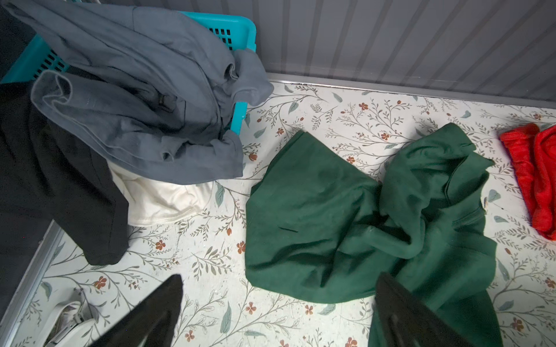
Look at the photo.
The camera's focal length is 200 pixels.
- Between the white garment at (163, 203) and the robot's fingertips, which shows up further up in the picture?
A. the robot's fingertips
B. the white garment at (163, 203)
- B
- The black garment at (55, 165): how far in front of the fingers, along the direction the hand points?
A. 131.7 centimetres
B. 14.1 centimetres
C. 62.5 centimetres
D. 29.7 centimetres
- B
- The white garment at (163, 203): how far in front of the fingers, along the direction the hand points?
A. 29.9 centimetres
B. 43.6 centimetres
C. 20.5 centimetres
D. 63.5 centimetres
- C
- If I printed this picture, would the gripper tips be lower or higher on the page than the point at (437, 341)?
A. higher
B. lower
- A
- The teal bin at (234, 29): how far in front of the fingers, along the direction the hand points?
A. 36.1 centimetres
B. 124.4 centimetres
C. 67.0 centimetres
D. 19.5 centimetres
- A
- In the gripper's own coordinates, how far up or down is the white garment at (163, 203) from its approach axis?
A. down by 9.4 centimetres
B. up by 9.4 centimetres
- A
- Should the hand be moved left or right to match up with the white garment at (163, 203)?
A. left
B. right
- A
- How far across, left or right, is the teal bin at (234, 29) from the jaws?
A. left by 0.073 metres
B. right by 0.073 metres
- A
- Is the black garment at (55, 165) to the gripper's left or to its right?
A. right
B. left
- B
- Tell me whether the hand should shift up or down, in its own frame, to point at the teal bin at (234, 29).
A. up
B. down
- A
